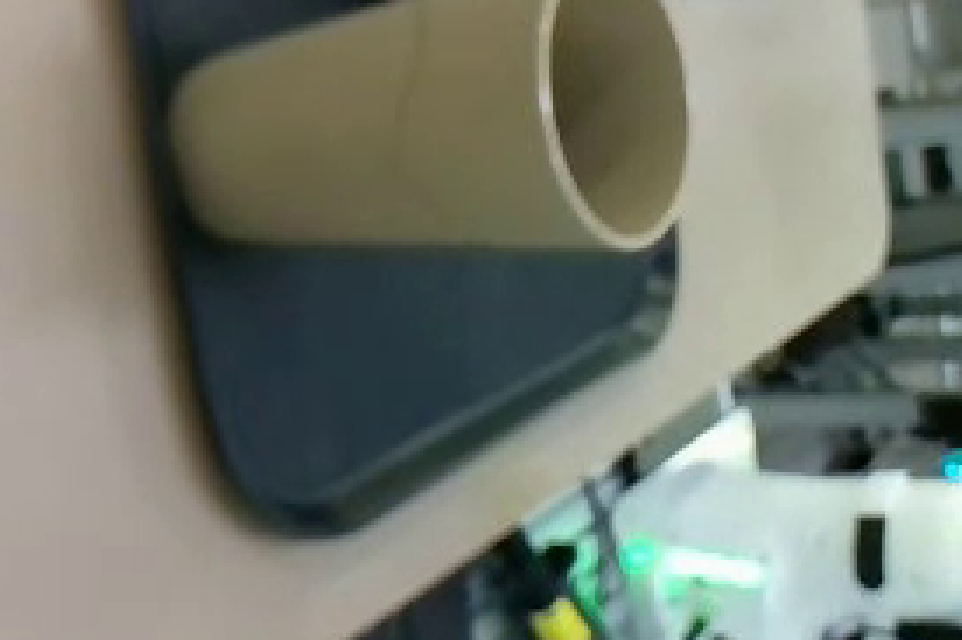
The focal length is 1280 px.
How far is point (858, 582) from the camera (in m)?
0.917
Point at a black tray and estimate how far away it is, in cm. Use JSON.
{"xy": [355, 365], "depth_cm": 48.4}
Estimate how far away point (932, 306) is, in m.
2.719
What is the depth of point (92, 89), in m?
0.376
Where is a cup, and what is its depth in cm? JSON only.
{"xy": [494, 110], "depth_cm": 32.3}
